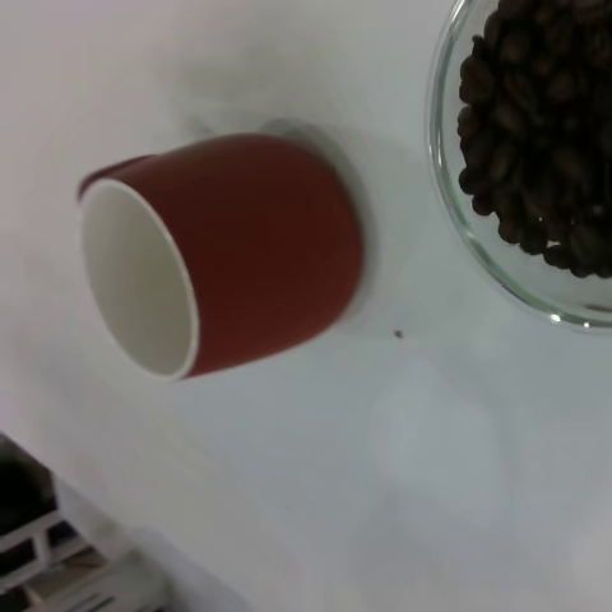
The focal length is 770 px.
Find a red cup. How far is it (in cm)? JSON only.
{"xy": [222, 245], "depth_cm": 27.8}
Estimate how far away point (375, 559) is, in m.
0.408
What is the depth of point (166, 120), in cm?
40.1
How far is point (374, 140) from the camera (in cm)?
31.4
